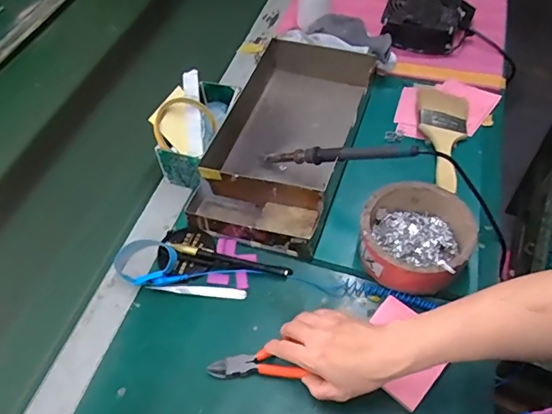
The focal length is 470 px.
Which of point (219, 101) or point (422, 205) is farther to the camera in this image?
point (219, 101)

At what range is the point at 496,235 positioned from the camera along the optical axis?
57.0cm

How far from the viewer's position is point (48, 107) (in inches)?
28.33

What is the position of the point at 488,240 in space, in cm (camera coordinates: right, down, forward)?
(25.6, 4.0, 56.6)

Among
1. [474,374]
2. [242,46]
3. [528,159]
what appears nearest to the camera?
[474,374]

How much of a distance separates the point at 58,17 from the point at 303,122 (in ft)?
1.910

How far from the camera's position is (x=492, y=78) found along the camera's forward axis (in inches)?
29.29

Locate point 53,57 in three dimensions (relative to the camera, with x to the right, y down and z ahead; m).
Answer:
(-0.379, -0.256, 0.803)

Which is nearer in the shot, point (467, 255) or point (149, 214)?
point (467, 255)

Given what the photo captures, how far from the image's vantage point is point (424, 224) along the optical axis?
1.879ft

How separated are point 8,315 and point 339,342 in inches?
14.97

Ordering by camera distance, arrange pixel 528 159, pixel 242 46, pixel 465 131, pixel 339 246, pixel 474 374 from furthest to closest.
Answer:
pixel 528 159 > pixel 242 46 > pixel 465 131 > pixel 339 246 > pixel 474 374

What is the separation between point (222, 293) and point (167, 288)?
0.063 meters

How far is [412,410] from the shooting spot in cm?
45.5

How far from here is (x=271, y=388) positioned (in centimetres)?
46.6

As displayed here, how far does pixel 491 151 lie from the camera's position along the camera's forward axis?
0.673 metres

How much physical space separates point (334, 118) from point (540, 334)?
0.395 metres

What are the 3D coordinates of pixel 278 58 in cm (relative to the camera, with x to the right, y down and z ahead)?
(0.4, -22.8, 72.4)

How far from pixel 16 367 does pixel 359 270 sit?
39.7 cm

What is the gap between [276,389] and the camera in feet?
1.527

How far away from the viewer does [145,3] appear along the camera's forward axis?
0.915 m

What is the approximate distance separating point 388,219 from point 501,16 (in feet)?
1.684
